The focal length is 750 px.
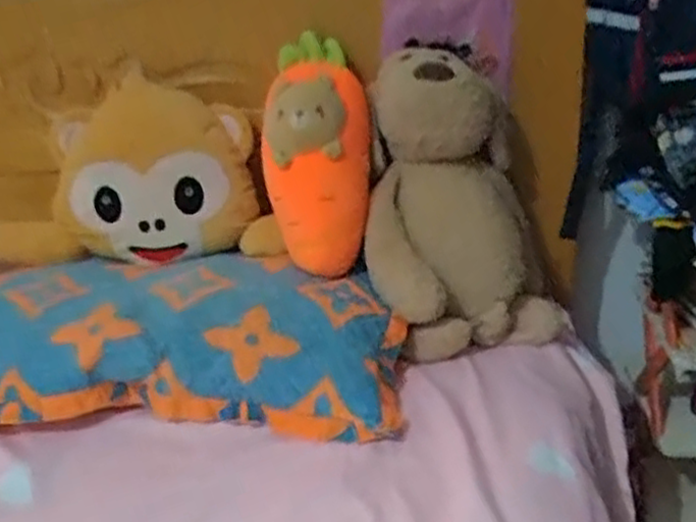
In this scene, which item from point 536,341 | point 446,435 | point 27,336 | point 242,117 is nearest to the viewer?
point 446,435

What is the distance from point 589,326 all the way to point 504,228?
39.2cm

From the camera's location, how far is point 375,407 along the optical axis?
0.921 meters

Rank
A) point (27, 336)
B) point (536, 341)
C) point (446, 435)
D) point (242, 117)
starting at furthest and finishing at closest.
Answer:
point (242, 117) > point (536, 341) > point (27, 336) > point (446, 435)

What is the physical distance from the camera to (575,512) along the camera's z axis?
2.539 ft

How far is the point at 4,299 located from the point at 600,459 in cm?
81.8

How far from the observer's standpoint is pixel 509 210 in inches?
43.25

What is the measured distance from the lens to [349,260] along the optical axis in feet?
3.620

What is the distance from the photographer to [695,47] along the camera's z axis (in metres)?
0.992

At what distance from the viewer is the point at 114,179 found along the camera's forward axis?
3.576 ft

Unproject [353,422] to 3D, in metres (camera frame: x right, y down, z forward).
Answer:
(0.006, 0.194, 0.900)

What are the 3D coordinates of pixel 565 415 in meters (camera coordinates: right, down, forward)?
(0.276, 0.197, 0.952)

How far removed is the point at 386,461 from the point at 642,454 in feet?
1.852

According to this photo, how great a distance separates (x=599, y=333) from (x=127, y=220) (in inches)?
33.72

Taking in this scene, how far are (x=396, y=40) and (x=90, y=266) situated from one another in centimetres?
58.3

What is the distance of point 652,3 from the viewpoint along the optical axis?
3.232 ft

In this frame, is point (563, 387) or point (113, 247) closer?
point (563, 387)

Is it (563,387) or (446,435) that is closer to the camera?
(446,435)

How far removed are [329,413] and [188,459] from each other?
0.175 meters

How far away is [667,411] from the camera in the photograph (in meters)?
1.238

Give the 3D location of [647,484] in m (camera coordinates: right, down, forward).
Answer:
(0.482, 0.360, 1.202)

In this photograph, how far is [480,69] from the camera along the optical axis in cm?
107.9

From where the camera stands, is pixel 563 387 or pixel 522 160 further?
pixel 522 160
